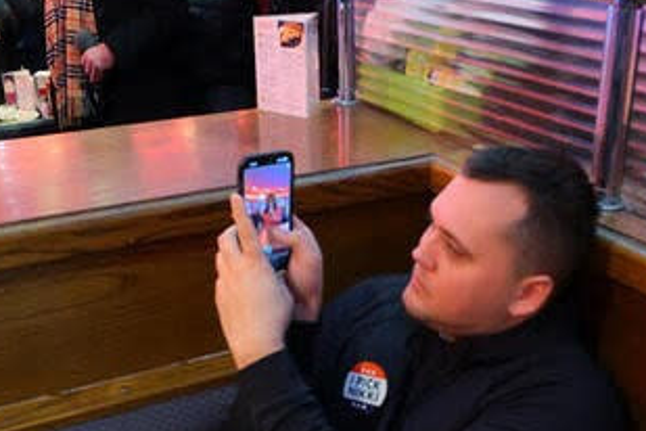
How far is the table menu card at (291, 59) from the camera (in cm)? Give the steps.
Opposite edges: (285, 15), (289, 116)
Real size ≈ 23.6 cm
Size in the image = sqrt((289 - 285)^2 + (116 - 15)^2) = 101 px
Focal length ≈ 880 px
Depth = focal length * real size / size in the image = 880 * 23.6 / 101 = 205.6 cm
